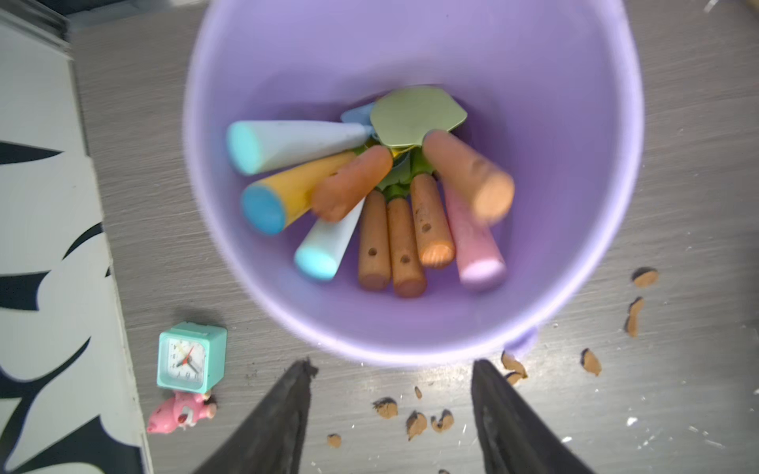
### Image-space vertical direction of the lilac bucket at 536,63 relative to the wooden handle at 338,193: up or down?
Up

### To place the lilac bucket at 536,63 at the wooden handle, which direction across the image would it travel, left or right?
Left

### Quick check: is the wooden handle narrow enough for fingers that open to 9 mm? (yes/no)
No

